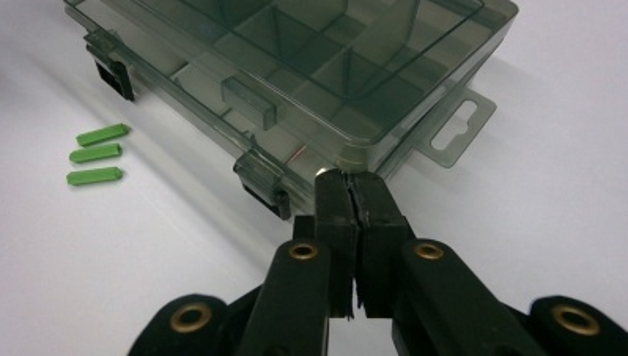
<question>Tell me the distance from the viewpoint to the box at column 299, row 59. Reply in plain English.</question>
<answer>Depth: 19.1 cm.</answer>
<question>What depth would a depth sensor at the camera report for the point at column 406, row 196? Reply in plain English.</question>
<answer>Roughly 16.6 cm from the viewpoint.</answer>
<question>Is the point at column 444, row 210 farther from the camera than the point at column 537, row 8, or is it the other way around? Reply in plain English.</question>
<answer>The point at column 537, row 8, I'd say.</answer>
